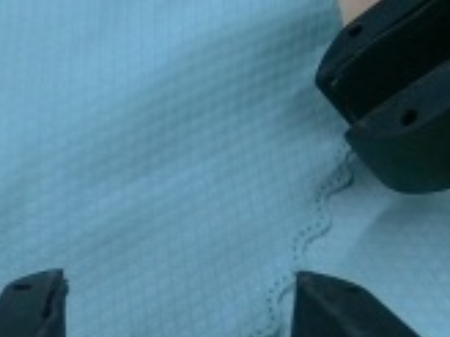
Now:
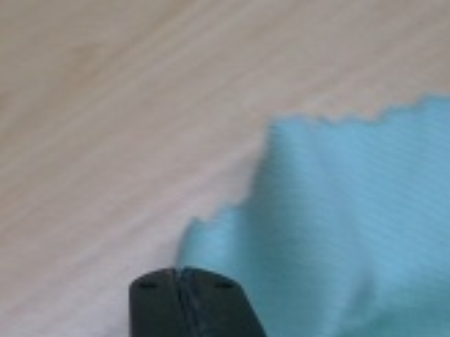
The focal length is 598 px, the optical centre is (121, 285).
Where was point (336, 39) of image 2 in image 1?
out of view
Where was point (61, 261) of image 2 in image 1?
out of view
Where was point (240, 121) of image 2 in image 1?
out of view
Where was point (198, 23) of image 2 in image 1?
out of view
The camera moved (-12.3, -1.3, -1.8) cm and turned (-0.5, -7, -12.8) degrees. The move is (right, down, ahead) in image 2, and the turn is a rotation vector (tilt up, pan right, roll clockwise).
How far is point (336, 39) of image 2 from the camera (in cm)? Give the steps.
Match in image 1: out of view, so can't triangulate
Depth ≈ 20.4 cm
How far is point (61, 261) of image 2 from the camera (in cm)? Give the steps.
Match in image 1: out of view, so can't triangulate
Depth ≈ 17.2 cm
